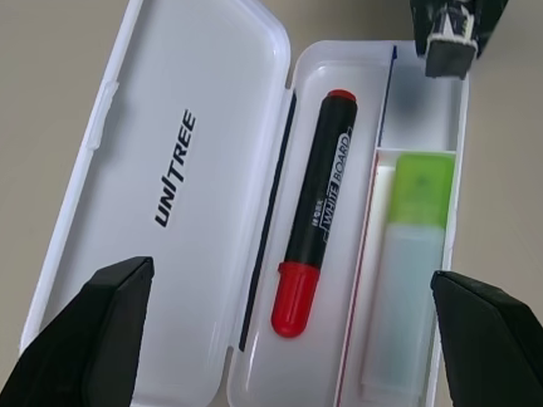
What's the end-to-end length of the red marker at pixel (317, 217)? A rough figure will do.
~127 millimetres
From this photo, how wide is the red marker at pixel (317, 217)? A rough figure will do.
~18 millimetres
What depth does the camera see the translucent stick at pixel (392, 325) at? A rough figure will do.
~216 millimetres
What's the z-distance of the red marker at pixel (317, 217) from the camera? A rough figure will do.
~232 millimetres
